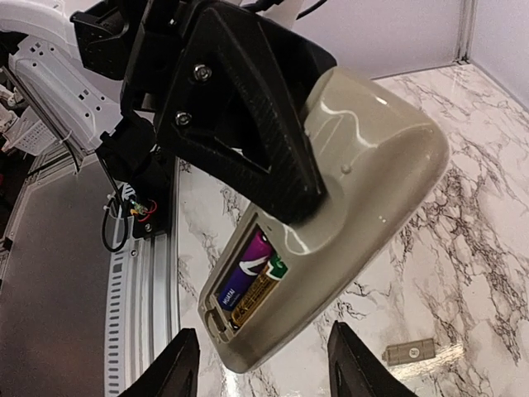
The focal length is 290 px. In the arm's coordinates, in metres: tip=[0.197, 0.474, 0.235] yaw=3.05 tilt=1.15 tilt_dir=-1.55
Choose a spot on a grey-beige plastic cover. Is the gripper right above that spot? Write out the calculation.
Grey-beige plastic cover: at (381, 153)
Spot straight below the gripper: (266, 340)
Offset right in the picture ≈ 0.042 m
Offset up in the picture ≈ 0.029 m
Picture right, in the arm's axes = (cos(yaw), sin(yaw)) = (cos(3.05), sin(3.05)) = (-0.996, 0.091)
Picture up, in the arm's axes = (-sin(yaw), cos(yaw)) = (-0.091, -0.996)
Move = offset right · picture right + offset up · picture up = 0.042 · (-0.996, 0.091) + 0.029 · (-0.091, -0.996) = (-0.044, -0.025) m
Goal = tip + move = (0.197, 0.474) + (-0.044, -0.025) = (0.153, 0.449) m
Distance to move = √((-0.044)² + (-0.025)²) = 0.051 m
Lined up (within 0.02 m)? 0.051 ≥ 0.02, so no
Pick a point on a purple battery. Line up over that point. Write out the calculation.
Purple battery: at (259, 251)
Spot straight below the gripper: (266, 340)
Offset right in the picture ≈ 0.001 m
Offset up in the picture ≈ 0.028 m
Picture right, in the arm's axes = (cos(yaw), sin(yaw)) = (cos(3.05), sin(3.05)) = (-0.996, 0.091)
Picture up, in the arm's axes = (-sin(yaw), cos(yaw)) = (-0.091, -0.996)
Move = offset right · picture right + offset up · picture up = 0.001 · (-0.996, 0.091) + 0.028 · (-0.091, -0.996) = (-0.004, -0.028) m
Goal = tip + move = (0.197, 0.474) + (-0.004, -0.028) = (0.193, 0.446) m
Distance to move = √((-0.004)² + (-0.028)²) = 0.028 m
Lined up before the move (within 0.02 m)? 0.028 ≥ 0.02, so no
